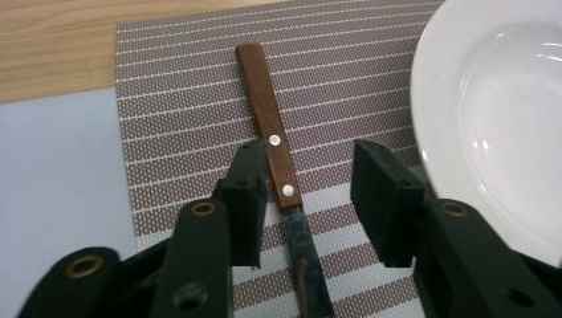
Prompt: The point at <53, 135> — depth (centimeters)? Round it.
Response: 15 centimeters.

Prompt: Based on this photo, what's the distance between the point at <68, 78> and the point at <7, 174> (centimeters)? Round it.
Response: 7 centimeters.

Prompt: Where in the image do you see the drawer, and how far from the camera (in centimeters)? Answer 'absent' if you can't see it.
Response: absent

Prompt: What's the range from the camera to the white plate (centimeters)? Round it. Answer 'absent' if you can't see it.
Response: 18 centimeters.

